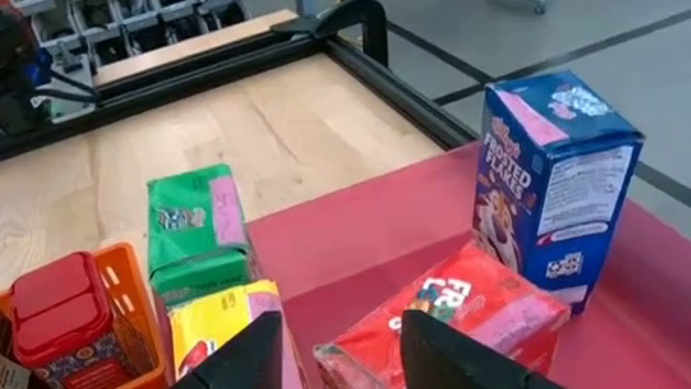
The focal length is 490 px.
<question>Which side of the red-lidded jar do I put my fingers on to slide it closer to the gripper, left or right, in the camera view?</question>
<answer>left</answer>
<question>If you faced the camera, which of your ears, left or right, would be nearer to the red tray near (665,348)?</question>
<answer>left</answer>
